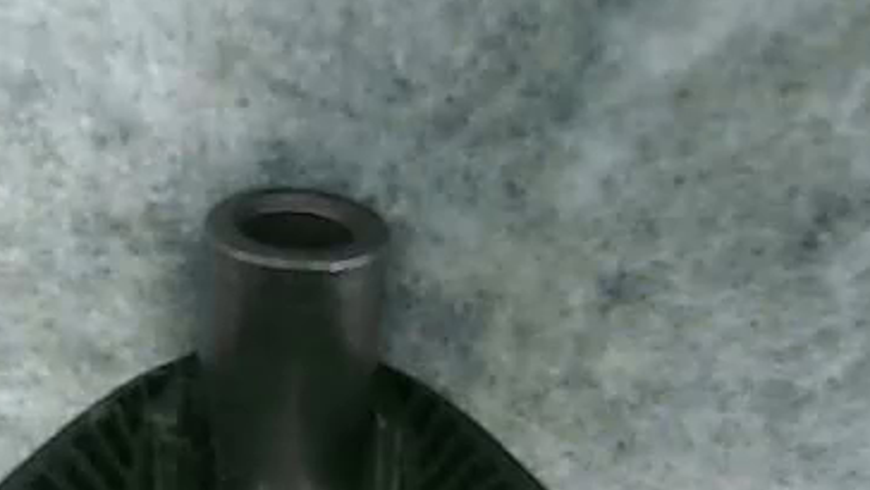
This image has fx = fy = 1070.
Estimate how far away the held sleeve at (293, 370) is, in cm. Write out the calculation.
True span ≈ 1.7 cm
Edges: (203, 364), (372, 377)
Span in pixels = √((372 − 203)² + (377 − 364)²) = 169 px
Distance from the camera = focal length × true span ÷ span in pixels = 1070 × 1.7 ÷ 169 = 10.8 cm
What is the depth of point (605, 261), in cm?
11.4
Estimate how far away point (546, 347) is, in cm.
11.8
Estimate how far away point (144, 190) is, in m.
0.113
